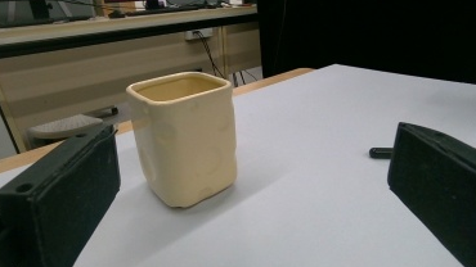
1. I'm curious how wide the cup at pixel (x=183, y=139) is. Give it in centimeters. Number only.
9
